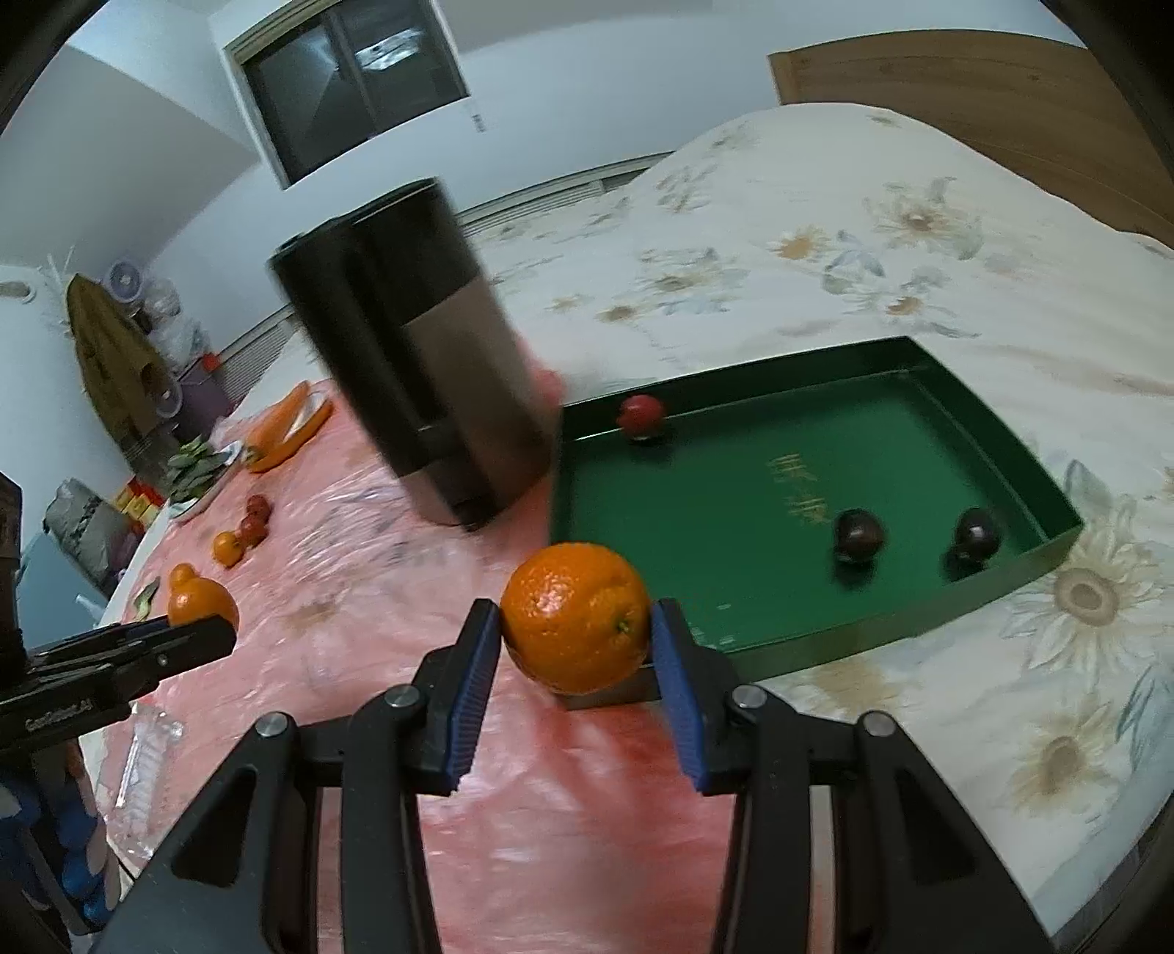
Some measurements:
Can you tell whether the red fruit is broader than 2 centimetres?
Yes.
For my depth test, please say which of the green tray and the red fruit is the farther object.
The red fruit is further away.
